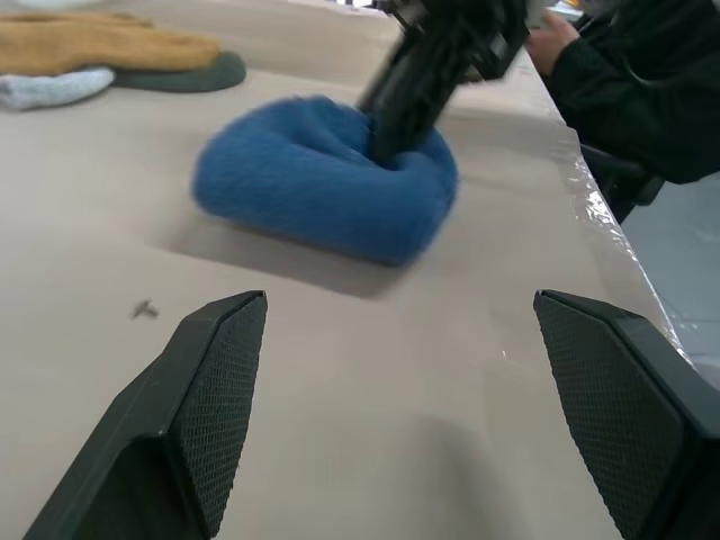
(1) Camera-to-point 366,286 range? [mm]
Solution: about 162 millimeters
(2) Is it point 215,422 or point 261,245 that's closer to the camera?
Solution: point 215,422
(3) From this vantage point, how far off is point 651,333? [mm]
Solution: about 73 millimeters
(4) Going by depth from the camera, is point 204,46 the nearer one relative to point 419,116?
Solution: nope
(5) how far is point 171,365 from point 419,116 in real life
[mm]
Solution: about 155 millimeters
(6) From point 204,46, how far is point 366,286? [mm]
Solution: about 246 millimeters
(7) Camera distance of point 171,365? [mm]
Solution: about 67 millimeters
